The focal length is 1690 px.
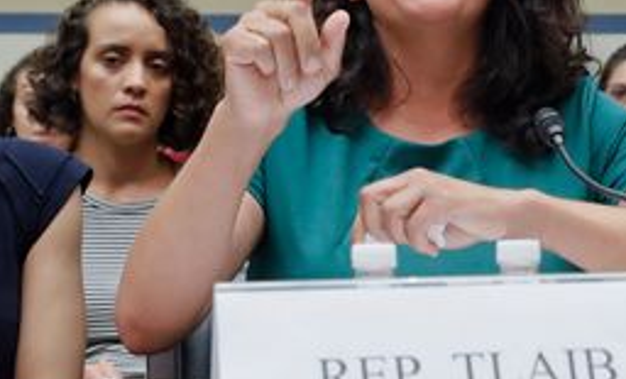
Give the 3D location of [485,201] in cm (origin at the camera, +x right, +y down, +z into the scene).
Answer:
(15, 1, 150)

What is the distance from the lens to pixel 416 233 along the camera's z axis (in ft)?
4.78

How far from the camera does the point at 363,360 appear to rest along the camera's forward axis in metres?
1.05

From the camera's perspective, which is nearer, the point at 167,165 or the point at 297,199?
the point at 297,199

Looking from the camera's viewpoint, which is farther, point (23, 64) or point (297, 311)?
point (23, 64)

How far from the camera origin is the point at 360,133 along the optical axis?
186 cm

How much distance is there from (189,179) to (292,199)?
208mm

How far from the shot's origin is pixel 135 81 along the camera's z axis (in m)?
3.17

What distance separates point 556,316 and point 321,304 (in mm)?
150

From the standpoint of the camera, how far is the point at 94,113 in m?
3.21

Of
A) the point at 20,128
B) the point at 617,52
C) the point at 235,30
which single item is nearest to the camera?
the point at 235,30

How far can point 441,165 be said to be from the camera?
6.06 feet

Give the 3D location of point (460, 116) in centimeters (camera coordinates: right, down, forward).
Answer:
(17, -8, 190)

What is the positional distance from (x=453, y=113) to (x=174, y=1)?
1439 millimetres

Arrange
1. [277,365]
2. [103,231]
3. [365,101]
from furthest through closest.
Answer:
[103,231]
[365,101]
[277,365]

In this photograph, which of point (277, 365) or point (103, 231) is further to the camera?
point (103, 231)

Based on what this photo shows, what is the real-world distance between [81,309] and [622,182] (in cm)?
68

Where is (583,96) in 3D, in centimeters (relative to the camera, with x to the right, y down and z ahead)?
(31, -11, 191)

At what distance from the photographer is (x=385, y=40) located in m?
1.91

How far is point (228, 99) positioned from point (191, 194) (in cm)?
11

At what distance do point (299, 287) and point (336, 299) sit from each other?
0.02 metres

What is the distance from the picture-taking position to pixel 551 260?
1.73 m

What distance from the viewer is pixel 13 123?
375 cm
